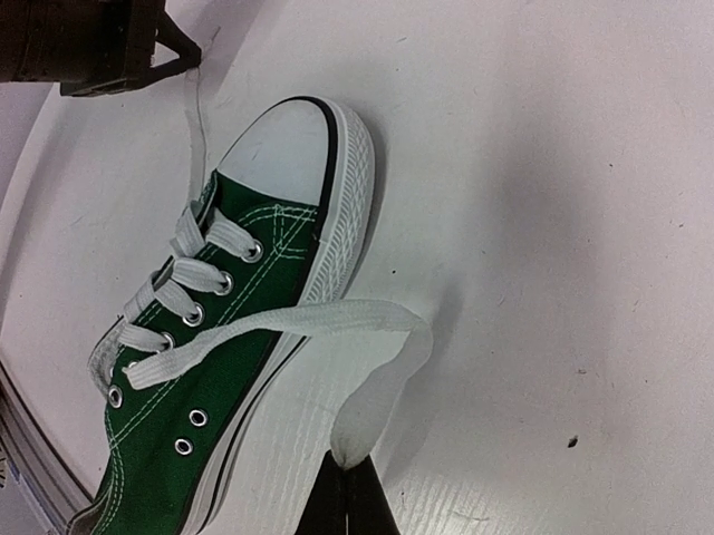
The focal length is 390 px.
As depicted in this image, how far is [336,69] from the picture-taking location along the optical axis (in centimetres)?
20.9

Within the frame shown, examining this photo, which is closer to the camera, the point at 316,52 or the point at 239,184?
the point at 239,184

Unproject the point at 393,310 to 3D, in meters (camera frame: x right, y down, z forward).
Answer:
(0.019, 0.018, 0.163)

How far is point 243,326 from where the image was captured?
0.142 m

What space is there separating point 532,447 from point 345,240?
0.115 metres

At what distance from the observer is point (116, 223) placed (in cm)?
26.5

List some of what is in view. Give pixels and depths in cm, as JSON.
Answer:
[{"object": "shoes", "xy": [240, 294], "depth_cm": 14.6}]

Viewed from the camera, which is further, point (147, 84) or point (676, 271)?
point (147, 84)

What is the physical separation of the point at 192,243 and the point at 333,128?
0.075 m

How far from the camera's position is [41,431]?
0.271 meters

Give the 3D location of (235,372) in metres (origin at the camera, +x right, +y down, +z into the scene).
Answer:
(-0.046, 0.043, 0.150)

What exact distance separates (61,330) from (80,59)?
0.762ft

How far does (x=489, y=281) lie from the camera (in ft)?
0.500

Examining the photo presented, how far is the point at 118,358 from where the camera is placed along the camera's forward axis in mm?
137

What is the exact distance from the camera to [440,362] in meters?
0.153

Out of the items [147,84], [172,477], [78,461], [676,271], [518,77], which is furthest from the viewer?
[78,461]

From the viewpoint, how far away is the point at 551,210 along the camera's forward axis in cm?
14.7

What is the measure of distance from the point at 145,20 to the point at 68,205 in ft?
0.756
